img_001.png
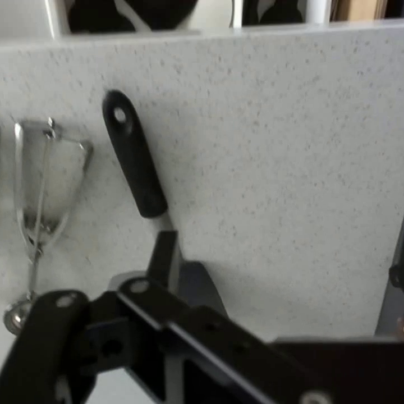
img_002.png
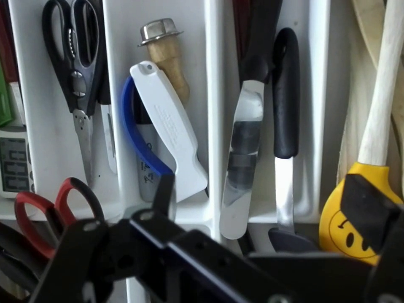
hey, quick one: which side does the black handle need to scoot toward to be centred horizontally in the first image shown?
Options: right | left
right
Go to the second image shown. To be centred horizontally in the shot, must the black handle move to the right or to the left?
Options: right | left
left
